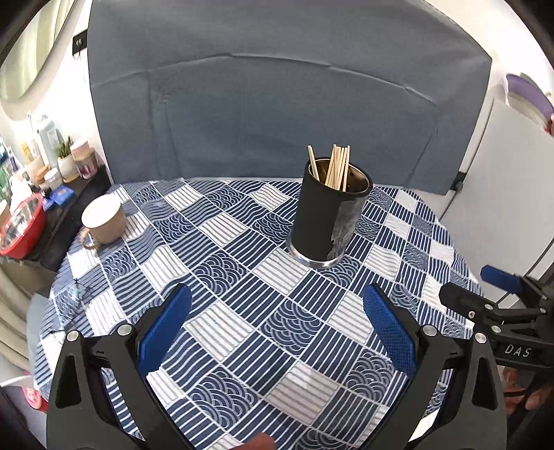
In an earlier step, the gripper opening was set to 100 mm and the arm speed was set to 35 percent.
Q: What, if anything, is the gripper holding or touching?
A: The gripper does not appear to be holding anything, as its jaws are open and the space between them is empty.
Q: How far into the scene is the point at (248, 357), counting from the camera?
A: Roughly 254mm.
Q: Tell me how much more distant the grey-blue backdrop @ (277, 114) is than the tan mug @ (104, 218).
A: Roughly 121mm.
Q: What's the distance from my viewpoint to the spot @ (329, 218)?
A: Roughly 303mm.
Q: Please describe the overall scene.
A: A table covered with a dark blue and white checked cloth stands in front of a dark grey panel, with a black cylindrical holder containing pale sticks near the back and a tan mug towards the left. Various containers and a red basin are visible on a dark surface at the left. The open black and blue jaws of a gripper extend into the view from the bottom.
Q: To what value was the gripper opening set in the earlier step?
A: 100 mm
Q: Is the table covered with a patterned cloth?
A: Yes, the table is covered with a patterned cloth.
